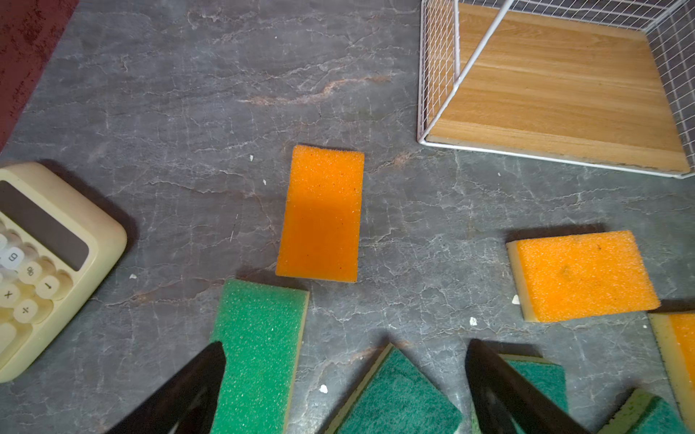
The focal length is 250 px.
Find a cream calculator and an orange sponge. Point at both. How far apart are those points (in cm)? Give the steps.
Cream calculator: pixel (61, 240), depth ≈ 19.9 cm
Orange sponge: pixel (319, 243), depth ≈ 21.5 cm
Gap across the image ≈ 20.8 cm
Depth gap = 21.5 − 19.9 = 1.6 cm
Straight-line distance = √(gap across the image² + depth gap²) = √(20.8² + 1.6²) = 20.9 cm
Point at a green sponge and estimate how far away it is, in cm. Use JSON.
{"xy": [396, 403], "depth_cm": 18.7}
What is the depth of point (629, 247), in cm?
23.1
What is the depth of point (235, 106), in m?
0.267
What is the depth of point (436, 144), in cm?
26.4
